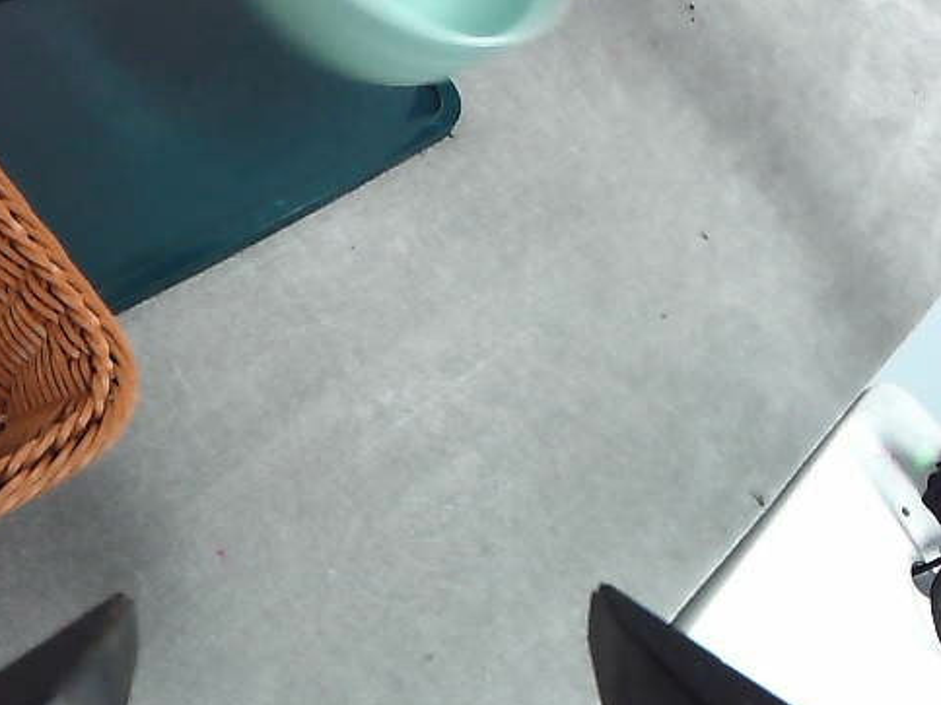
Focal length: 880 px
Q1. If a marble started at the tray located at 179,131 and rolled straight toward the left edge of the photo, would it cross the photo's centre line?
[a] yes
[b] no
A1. [b] no

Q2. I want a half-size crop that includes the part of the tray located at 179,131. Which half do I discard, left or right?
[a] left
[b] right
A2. [b] right

